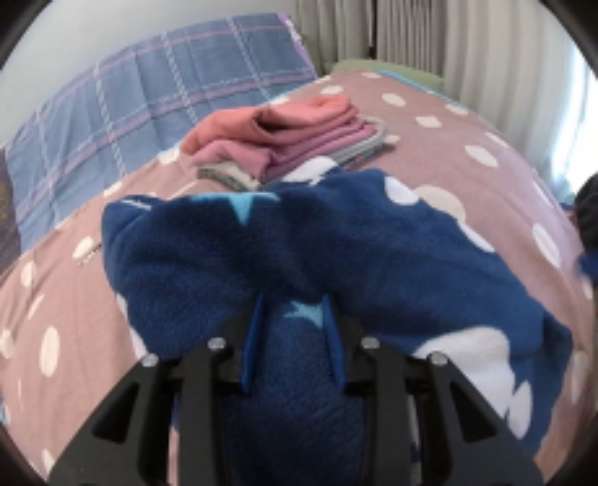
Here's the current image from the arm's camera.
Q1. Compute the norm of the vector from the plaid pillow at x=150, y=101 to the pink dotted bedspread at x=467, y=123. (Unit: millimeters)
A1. Straight line: 987 millimeters.

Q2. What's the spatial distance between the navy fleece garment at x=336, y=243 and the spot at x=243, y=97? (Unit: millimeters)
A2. Close to 885 millimeters.

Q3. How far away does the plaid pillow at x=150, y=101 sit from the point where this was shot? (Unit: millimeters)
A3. 581 millimeters.

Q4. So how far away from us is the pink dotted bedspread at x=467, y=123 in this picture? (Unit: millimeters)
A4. Looks like 391 millimeters.

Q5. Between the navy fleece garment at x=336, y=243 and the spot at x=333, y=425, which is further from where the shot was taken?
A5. The navy fleece garment at x=336, y=243 lies farther out.

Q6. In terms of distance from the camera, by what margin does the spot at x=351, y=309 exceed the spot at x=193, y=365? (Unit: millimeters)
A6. About 43 millimeters.

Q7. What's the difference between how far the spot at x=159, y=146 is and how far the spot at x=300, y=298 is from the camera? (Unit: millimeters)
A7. It's 510 millimeters deeper.

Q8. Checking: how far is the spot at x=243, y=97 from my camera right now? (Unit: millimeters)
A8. Depth: 749 millimeters.

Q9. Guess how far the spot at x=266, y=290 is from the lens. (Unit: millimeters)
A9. 112 millimeters from the camera.

